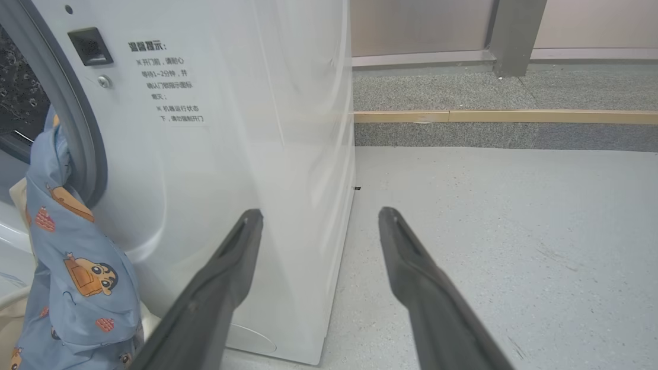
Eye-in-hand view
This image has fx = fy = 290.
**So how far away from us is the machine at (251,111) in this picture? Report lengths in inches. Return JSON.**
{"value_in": 7.3}

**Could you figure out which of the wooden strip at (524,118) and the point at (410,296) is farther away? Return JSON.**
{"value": "wooden strip at (524,118)"}

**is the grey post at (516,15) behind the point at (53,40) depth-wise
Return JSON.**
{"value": true}

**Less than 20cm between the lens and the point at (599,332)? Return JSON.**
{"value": false}

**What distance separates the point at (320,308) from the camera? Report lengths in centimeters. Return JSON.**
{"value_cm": 43.0}

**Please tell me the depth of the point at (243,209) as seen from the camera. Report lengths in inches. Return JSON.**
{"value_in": 8.8}

